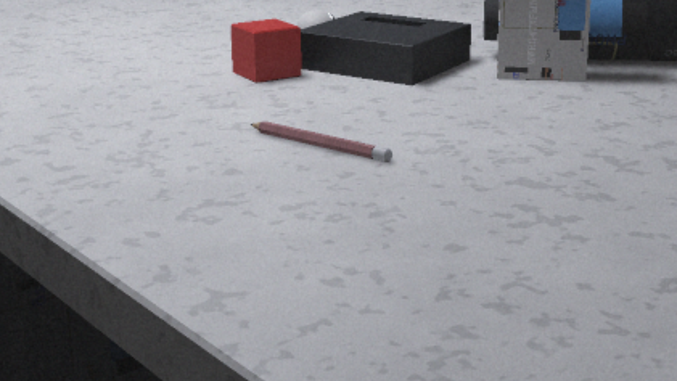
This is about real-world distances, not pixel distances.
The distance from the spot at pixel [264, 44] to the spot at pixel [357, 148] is 168 mm.
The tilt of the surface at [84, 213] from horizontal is 0 deg.
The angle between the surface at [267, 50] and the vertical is 0 deg.
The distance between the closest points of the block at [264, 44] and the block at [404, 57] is 8 mm.
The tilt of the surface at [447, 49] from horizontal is 90 deg.
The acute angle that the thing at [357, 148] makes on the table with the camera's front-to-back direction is 52 deg.
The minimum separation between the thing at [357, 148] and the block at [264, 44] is 103 mm.
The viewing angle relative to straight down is 70 deg.
